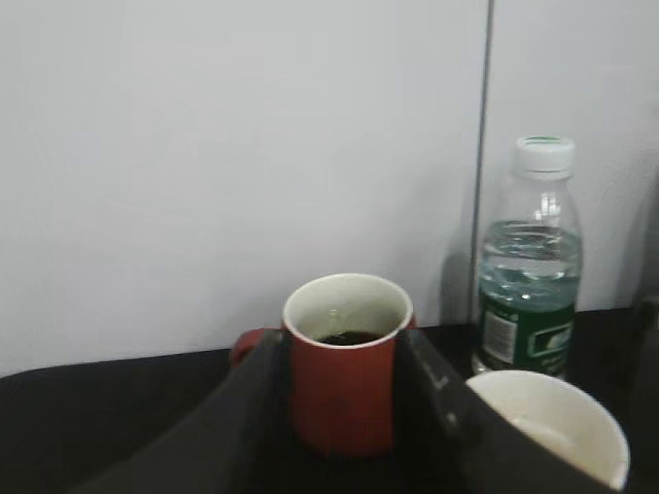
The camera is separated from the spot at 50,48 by 35.6 centimeters.
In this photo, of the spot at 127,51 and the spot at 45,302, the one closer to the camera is the spot at 127,51.
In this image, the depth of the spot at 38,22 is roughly 34.6 centimeters.
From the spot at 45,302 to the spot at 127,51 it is 22.3 centimeters.
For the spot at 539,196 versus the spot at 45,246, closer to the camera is the spot at 539,196.
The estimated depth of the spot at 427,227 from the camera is 46.0 centimeters.
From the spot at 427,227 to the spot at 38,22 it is 33.8 centimeters.
